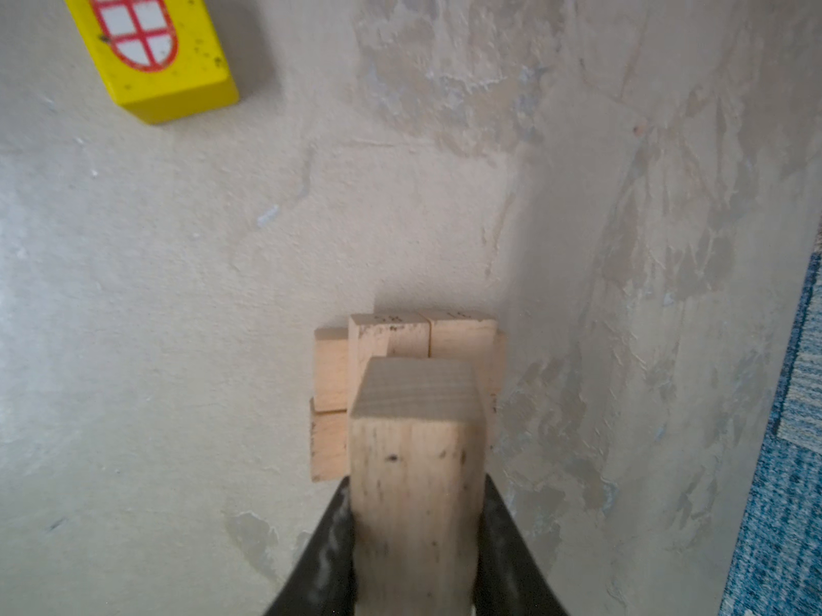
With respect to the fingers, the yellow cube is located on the left.
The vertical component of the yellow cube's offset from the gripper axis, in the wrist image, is 103mm up.
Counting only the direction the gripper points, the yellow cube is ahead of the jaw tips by 43mm.
